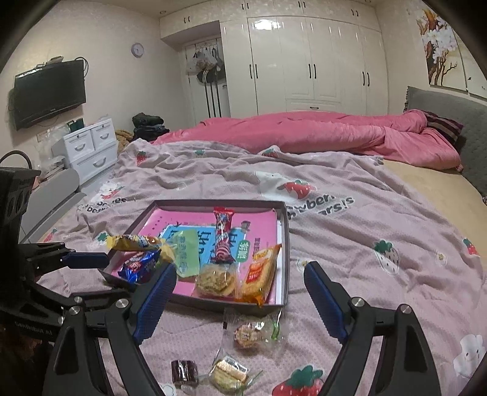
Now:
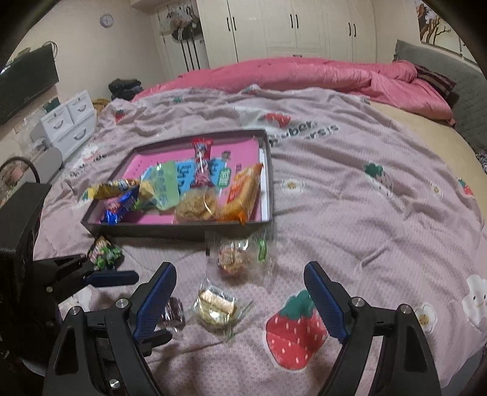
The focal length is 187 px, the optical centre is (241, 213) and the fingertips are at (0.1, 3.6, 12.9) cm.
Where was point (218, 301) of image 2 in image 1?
[232, 370]
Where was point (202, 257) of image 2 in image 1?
[219, 328]
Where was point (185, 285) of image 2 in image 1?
[201, 351]
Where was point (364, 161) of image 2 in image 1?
[375, 239]
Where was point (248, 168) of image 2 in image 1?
[268, 249]
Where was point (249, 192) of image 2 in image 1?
[267, 276]
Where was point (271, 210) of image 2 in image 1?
[286, 294]
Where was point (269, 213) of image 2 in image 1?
[285, 297]
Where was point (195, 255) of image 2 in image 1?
[212, 325]
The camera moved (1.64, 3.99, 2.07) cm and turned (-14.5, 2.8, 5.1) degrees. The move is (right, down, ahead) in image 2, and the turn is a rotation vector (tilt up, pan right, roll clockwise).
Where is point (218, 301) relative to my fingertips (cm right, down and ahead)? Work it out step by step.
In image 1: (232, 370)
Lens distortion: too large to triangulate
Depth by eye: about 15.1 cm
Right of the camera: about -2.0 cm
Down from the camera: about 7.7 cm
From the fingertips = (right, down, depth) - fingertips = (-2.0, 7.7, 15.1) - (0.1, 3.6, 12.9) = (-2.1, 4.1, 2.2) cm
Would the fingertips close on that exact spot? no
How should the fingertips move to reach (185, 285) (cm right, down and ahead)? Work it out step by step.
In image 1: (201, 351)
Lens distortion: large, but it mostly cancels out here
Without the rotation = (201, 351) rotated by (14.5, -2.8, -5.1) degrees = (206, 292)
Disparity in x = 206 - 185 = 21 px
Pixels from centre = 206 - 241 = -35 px
Depth = (focal length * move right - pixels from centre * move ahead) / disparity = (187 * 1.64 - (-35) * 2.07) / 21 = (306.68 - (-72.45)) / 21 = 379.13 / 21 = 18.1 cm
Right of the camera: about -5.8 cm
Down from the camera: about 7.6 cm
From the fingertips = (right, down, depth) - fingertips = (-5.8, 7.6, 18.1) - (0.1, 3.6, 12.9) = (-5.9, 4.0, 5.2) cm
Would the fingertips close on that exact spot? no
